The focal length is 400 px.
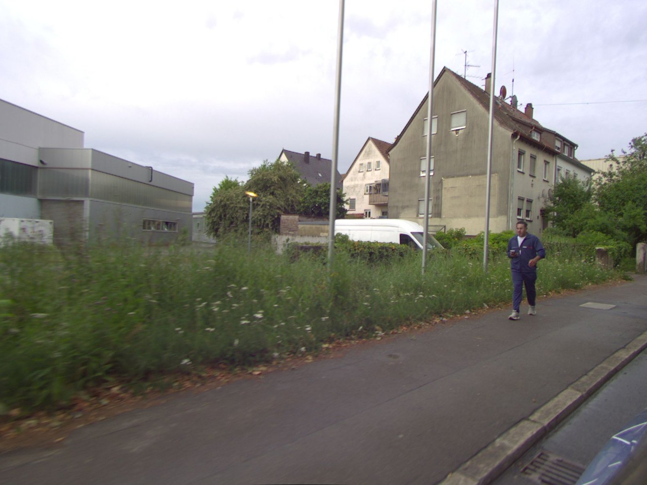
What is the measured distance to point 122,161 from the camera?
137 feet

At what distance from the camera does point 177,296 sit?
5.34m

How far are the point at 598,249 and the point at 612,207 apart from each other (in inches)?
365

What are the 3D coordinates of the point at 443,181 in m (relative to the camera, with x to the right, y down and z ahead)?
(8.12, -3.98, 27.67)

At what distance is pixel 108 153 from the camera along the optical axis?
3921 centimetres

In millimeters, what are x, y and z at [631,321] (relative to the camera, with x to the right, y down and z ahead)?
(5269, 1294, 7189)

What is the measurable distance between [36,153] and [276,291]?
4160 centimetres

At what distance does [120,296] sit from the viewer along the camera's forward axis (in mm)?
4139

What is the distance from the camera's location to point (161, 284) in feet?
17.2

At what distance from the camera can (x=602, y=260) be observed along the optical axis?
53.7 ft

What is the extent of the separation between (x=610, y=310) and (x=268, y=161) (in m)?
36.2

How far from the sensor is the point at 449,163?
27383 millimetres

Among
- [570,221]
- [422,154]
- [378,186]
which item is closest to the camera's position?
[570,221]

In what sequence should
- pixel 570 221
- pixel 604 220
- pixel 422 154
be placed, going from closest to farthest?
pixel 604 220, pixel 570 221, pixel 422 154

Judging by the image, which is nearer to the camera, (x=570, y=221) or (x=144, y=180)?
(x=570, y=221)

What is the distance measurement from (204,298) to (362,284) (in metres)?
3.15

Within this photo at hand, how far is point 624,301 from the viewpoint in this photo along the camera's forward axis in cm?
962

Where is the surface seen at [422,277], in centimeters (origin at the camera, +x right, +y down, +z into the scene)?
(199, 69, 826)

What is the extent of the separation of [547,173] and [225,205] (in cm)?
2479

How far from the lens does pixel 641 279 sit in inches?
604

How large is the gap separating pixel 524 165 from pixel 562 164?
6.60 metres

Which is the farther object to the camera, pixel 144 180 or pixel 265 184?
pixel 144 180

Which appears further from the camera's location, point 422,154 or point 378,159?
point 378,159
